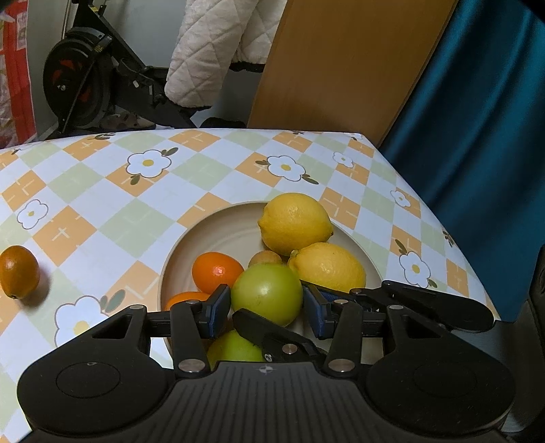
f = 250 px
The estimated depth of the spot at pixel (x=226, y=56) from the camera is 21.1 inches.
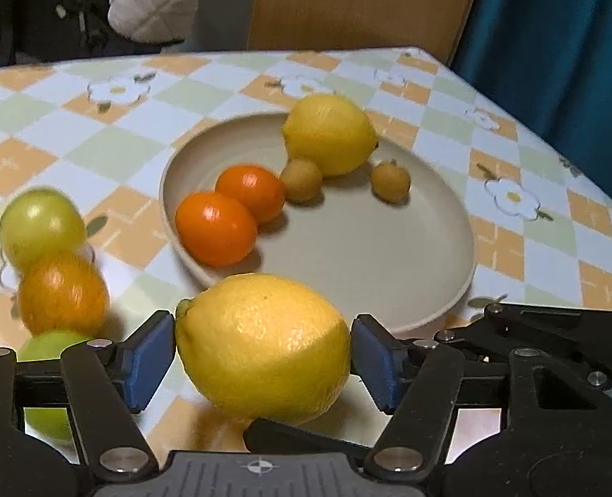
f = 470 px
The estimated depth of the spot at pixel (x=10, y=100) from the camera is 12.9 inches.
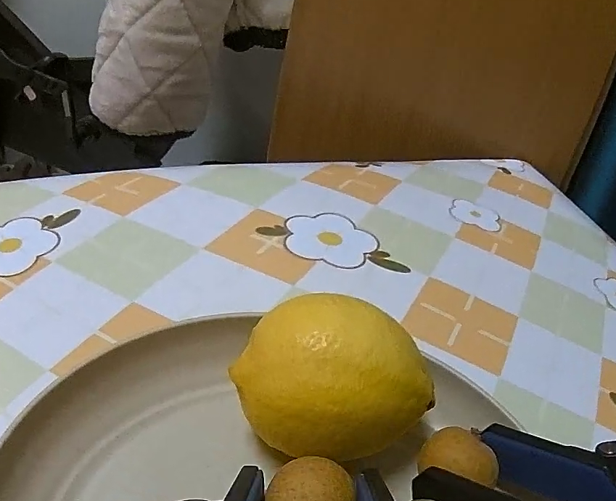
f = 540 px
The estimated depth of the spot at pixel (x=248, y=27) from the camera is 26.3 inches.
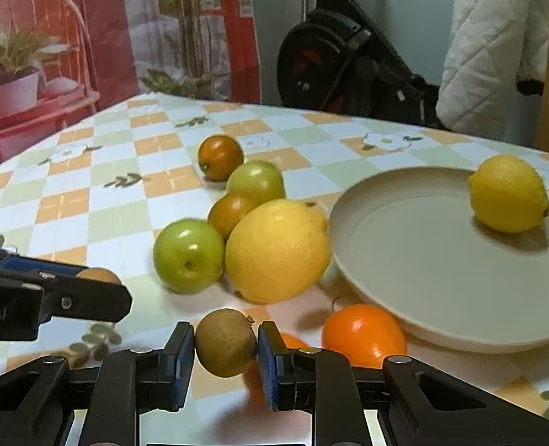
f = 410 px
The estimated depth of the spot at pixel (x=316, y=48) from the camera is 50.5 inches.
